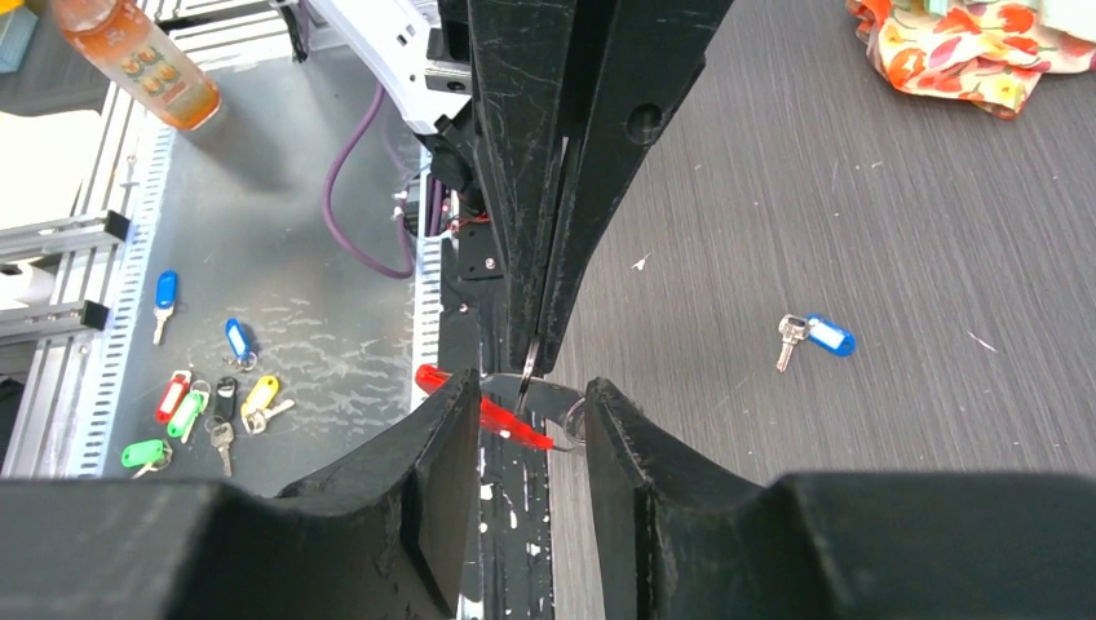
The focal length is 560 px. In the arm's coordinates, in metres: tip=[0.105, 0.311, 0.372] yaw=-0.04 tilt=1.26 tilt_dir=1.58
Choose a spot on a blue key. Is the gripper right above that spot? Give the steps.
Blue key: pixel (831, 336)
Where the gripper would land: (600, 491)
Error right in the picture ≈ 0.205 m
Error up in the picture ≈ 0.123 m
Picture right, in the arm's axes = (cos(yaw), sin(yaw)) = (cos(-0.04), sin(-0.04)) = (0.999, -0.040)
Picture up, in the arm's axes = (-sin(yaw), cos(yaw)) = (0.040, 0.999)
Move = error right × picture right + error up × picture up = 0.205 × (0.999, -0.040) + 0.123 × (0.040, 0.999) = (0.210, 0.115) m
Goal = tip + move = (0.105, 0.311) + (0.210, 0.115) = (0.315, 0.426) m
Distance to move = √(0.210² + 0.115²) = 0.239 m
Lined up (within 0.02 m)? 0.239 ≥ 0.02, so no
